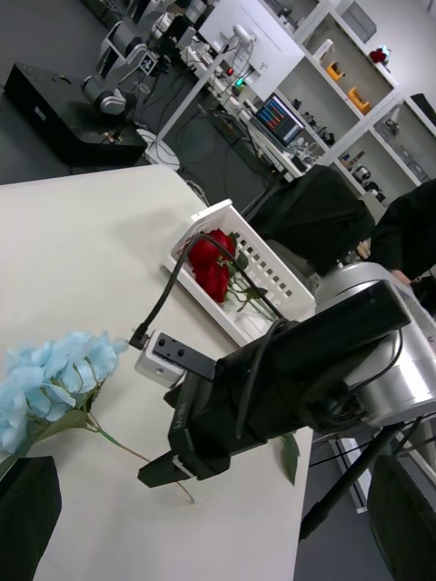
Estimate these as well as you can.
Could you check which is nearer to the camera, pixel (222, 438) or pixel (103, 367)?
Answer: pixel (222, 438)
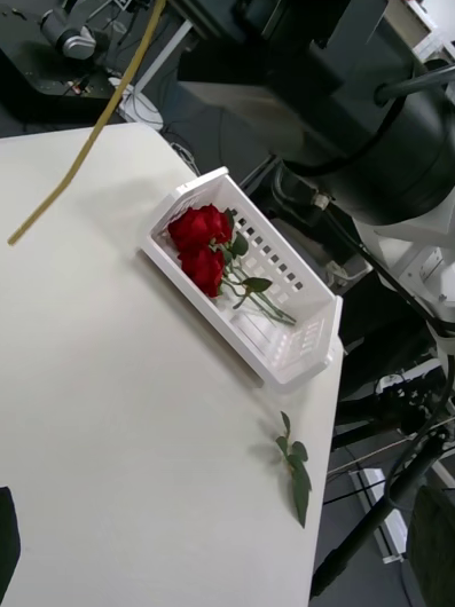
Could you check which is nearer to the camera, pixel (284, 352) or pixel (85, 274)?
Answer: pixel (85, 274)
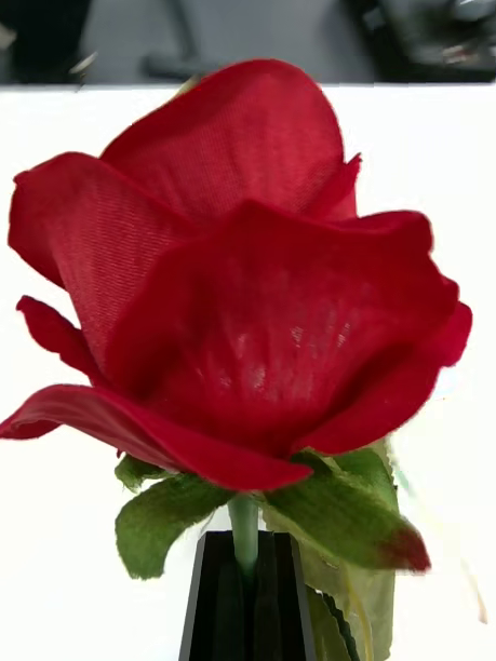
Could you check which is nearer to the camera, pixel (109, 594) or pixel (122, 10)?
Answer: pixel (109, 594)
